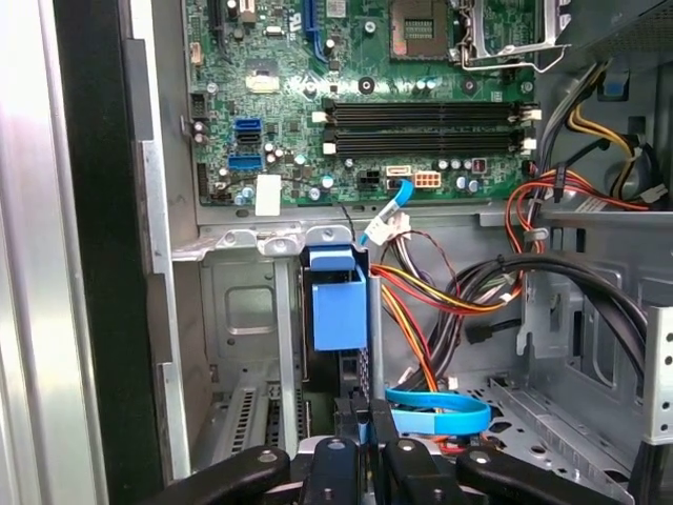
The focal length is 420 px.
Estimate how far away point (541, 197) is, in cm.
30.3
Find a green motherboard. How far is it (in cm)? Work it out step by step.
Location: (271, 62)
Endpoints: (190, 102), (529, 102)
Size in pixels = 529 - 190 = 339 px
Real size ≈ 23.6 cm
Depth = focal length * real size / size in pixels = 420 * 23.6 / 339 = 29.2 cm
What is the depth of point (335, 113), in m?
0.287
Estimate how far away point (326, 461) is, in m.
0.102
